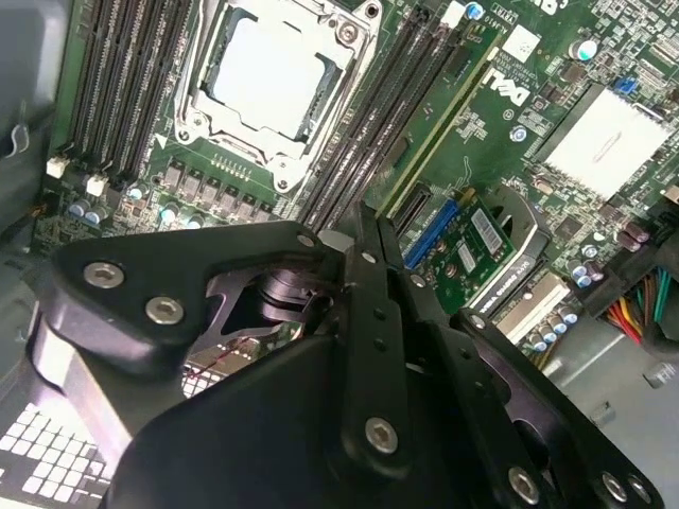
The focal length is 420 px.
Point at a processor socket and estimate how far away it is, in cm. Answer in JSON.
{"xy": [272, 75], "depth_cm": 19.3}
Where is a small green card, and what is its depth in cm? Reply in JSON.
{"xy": [476, 248], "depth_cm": 19.1}
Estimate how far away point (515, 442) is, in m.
0.076
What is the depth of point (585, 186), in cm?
21.6
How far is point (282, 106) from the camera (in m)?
0.201
